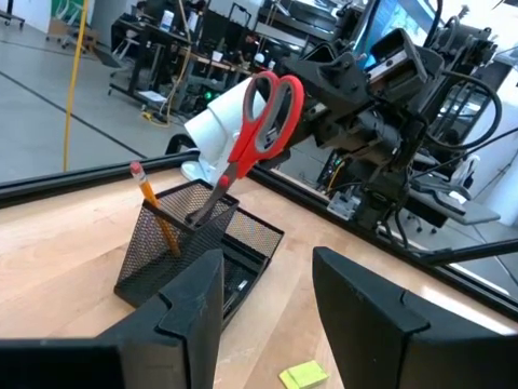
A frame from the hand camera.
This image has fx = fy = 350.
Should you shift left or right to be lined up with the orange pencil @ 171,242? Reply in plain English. My answer: left.
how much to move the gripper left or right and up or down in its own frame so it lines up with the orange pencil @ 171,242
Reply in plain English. It's 0.063 meters to the left and 0.081 meters down in the gripper's frame.
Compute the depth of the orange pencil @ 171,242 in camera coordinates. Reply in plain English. Roughly 0.297 meters.
